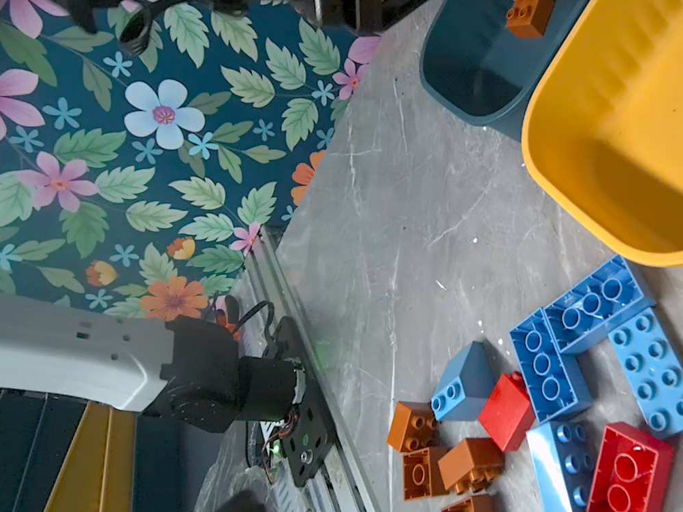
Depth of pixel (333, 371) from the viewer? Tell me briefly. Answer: That's 538 mm.
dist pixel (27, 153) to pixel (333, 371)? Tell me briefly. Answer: Just about 505 mm.
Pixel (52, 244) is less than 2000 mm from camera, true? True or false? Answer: true
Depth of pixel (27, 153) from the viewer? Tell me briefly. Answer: Depth: 750 mm.
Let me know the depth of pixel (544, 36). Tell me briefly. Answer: Somewhere near 368 mm.
